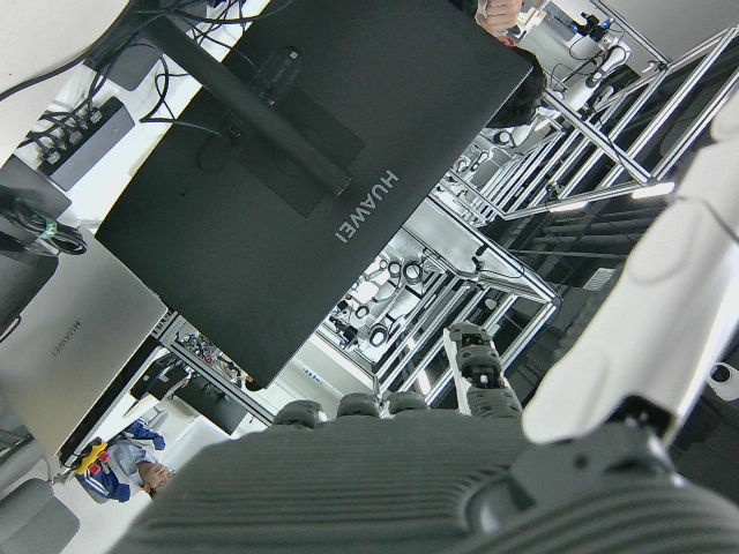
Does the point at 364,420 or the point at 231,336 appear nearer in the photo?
the point at 364,420

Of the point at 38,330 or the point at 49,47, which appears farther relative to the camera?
the point at 38,330

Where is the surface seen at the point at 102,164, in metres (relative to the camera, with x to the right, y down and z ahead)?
(-0.365, -0.158, 0.727)

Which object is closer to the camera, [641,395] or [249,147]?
[641,395]

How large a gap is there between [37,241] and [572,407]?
2.513 feet

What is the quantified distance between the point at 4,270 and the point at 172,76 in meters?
0.325

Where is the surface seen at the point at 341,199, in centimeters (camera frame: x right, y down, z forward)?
(-3.7, -10.1, 66.1)

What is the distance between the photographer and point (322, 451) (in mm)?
95

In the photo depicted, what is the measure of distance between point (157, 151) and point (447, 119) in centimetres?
36.8

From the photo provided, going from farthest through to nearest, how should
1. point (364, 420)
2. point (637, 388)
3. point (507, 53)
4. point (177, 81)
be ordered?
point (177, 81), point (507, 53), point (364, 420), point (637, 388)

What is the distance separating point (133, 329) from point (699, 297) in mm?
821

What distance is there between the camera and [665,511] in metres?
0.064

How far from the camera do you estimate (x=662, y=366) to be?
0.237 ft

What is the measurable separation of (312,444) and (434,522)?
0.028 meters

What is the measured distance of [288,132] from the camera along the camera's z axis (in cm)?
59.3

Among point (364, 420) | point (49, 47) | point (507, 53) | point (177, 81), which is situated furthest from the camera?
point (177, 81)

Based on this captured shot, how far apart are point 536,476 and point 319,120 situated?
638mm

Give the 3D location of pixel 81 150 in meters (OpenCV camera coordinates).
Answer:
(-0.353, -0.159, 0.652)

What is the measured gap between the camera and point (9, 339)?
0.808 metres

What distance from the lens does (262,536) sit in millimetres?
81

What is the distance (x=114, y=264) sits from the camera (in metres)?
0.795

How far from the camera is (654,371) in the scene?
0.238 feet

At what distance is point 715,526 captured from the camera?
65mm
